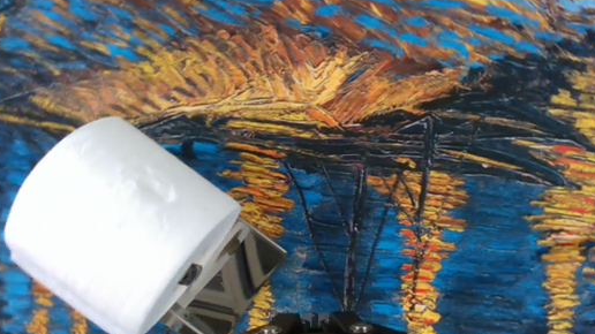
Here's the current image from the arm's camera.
**Question:** Of the two, point <78, 276> and point <556, 9>, which one is farther back?
**Answer:** point <556, 9>

**Question:** Say the depth of point <148, 10>. (in m)
**Answer:** 0.448

**Question:** Depth reading at point <23, 209>? (in m)
**Answer:** 0.326

**Question:** What's the as-the-crow-flies distance from point <50, 15> to point <361, 150>? (in m)
**Answer:** 0.285

**Question:** 1 m — is point <361, 150> closer than that to the camera?
**Answer:** yes

